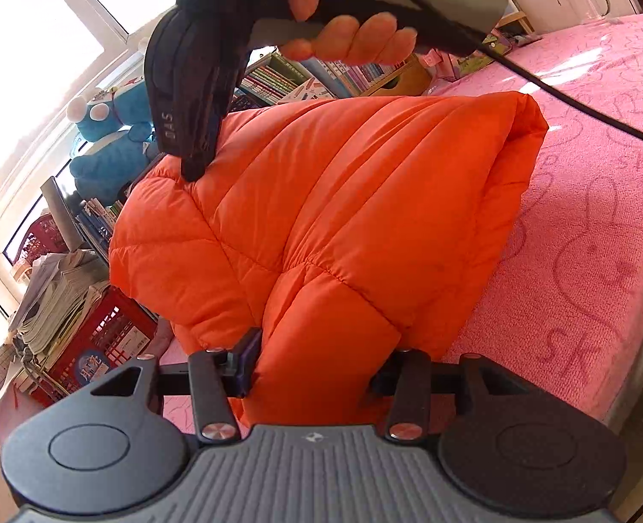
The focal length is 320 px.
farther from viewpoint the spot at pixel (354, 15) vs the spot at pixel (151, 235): The spot at pixel (151, 235).
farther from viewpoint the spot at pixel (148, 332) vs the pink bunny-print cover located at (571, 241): The spot at pixel (148, 332).
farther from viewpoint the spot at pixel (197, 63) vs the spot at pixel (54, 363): The spot at pixel (54, 363).
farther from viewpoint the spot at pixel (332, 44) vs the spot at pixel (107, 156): The spot at pixel (107, 156).
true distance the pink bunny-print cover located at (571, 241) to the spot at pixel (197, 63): 0.198 metres.
